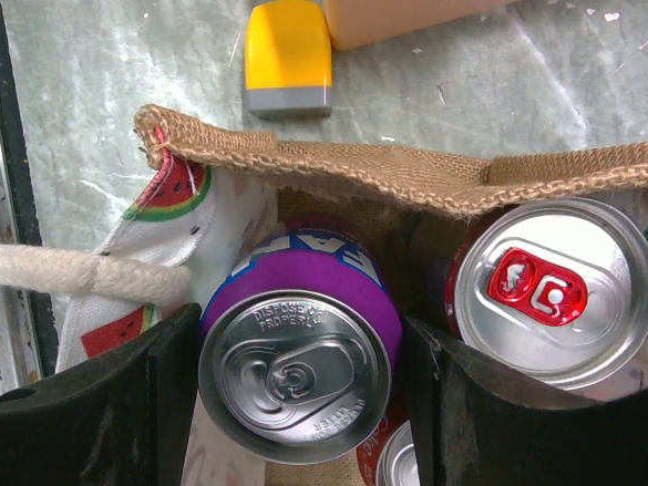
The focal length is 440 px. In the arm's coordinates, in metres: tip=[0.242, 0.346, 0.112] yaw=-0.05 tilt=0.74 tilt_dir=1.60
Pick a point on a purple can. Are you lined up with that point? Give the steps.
Purple can: at (302, 327)
Going straight down, the gripper lands at: (312, 311)
Offset right in the picture ≈ 0.002 m
Offset up in the picture ≈ 0.008 m (measured in the arm's xy plane; from this camera angle, the point appears below the landing spot)
Picture right, in the arm's axes = (cos(yaw), sin(yaw)) = (cos(-0.05), sin(-0.05)) = (0.999, -0.050)
Picture up, in the arm's axes = (-sin(yaw), cos(yaw)) = (0.050, 0.999)
Move = offset right × picture right + offset up × picture up = 0.002 × (0.999, -0.050) + 0.008 × (0.050, 0.999) = (0.002, 0.008) m
Goal = tip + move = (0.242, 0.346) + (0.002, 0.008) = (0.244, 0.354) m
Distance to move = √(0.002² + 0.008²) = 0.008 m
Lined up (within 0.02 m)? 0.008 < 0.02, so yes
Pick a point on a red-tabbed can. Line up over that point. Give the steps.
Red-tabbed can: at (386, 454)
Going straight down, the gripper lands at: (312, 311)
Offset right in the picture ≈ 0.025 m
Offset up in the picture ≈ -0.043 m
Picture right, in the arm's axes = (cos(yaw), sin(yaw)) = (cos(-0.05), sin(-0.05)) = (0.999, -0.050)
Picture up, in the arm's axes = (-sin(yaw), cos(yaw)) = (0.050, 0.999)
Move = offset right × picture right + offset up × picture up = 0.025 × (0.999, -0.050) + (-0.043) × (0.050, 0.999) = (0.023, -0.044) m
Goal = tip + move = (0.242, 0.346) + (0.023, -0.044) = (0.265, 0.302) m
Distance to move = √(0.023² + (-0.044)²) = 0.050 m
Lined up before moving (within 0.02 m)? 0.050 ≥ 0.02, so no
